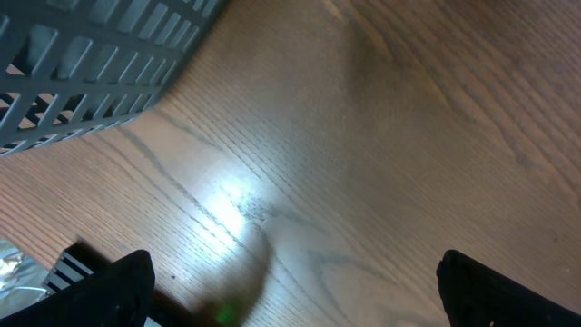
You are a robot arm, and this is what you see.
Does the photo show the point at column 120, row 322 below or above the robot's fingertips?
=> Below.
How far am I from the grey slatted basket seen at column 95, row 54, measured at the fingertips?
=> 163 millimetres.
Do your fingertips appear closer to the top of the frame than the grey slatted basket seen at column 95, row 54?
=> No.
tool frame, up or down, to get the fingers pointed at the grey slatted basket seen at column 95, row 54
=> Up.
